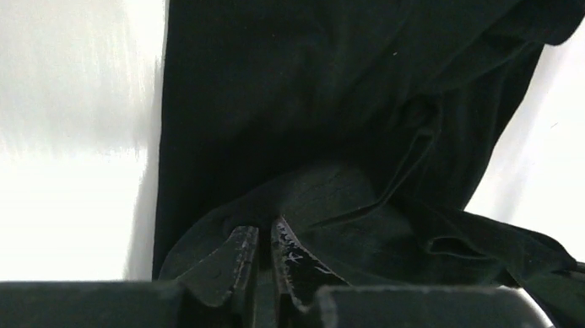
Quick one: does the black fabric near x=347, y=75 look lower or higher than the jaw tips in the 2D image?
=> higher
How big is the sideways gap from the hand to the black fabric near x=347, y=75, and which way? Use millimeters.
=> 42 millimeters right
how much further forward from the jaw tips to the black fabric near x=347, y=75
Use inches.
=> roughly 3.0 inches
